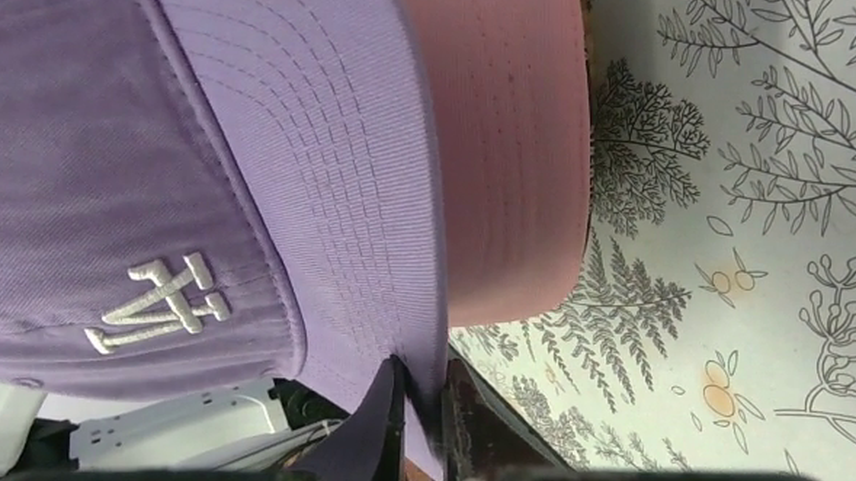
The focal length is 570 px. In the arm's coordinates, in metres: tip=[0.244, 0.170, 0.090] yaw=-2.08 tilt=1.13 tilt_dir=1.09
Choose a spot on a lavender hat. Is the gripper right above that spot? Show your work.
Lavender hat: pixel (202, 185)
Spot straight below the gripper: (699, 254)
Error right in the image ≈ -0.056 m
Error up in the image ≈ 0.031 m
Image right, in the arm's axes = (cos(yaw), sin(yaw)) = (cos(-2.08), sin(-2.08)) = (-0.487, -0.873)
Image up, in the arm's axes = (-sin(yaw), cos(yaw)) = (0.873, -0.487)
Move = error right × image right + error up × image up = -0.056 × (-0.487, -0.873) + 0.031 × (0.873, -0.487) = (0.054, 0.034) m
New position = tip + move = (0.244, 0.170) + (0.054, 0.034) = (0.298, 0.204) m
Length of the move = √(0.054² + 0.034²) = 0.064 m
Lined up (within 0.02 m)? 0.064 ≥ 0.02, so no
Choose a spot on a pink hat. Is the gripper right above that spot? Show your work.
Pink hat: pixel (493, 6)
Spot straight below the gripper: (699, 254)
Error right in the image ≈ -0.041 m
Error up in the image ≈ 0.069 m
Image right, in the arm's axes = (cos(yaw), sin(yaw)) = (cos(-2.08), sin(-2.08)) = (-0.487, -0.873)
Image up, in the arm's axes = (-sin(yaw), cos(yaw)) = (0.873, -0.487)
Move = error right × image right + error up × image up = -0.041 × (-0.487, -0.873) + 0.069 × (0.873, -0.487) = (0.080, 0.002) m
New position = tip + move = (0.244, 0.170) + (0.080, 0.002) = (0.324, 0.172) m
Length of the move = √(0.080² + 0.002²) = 0.080 m
Lined up (within 0.02 m)? 0.080 ≥ 0.02, so no
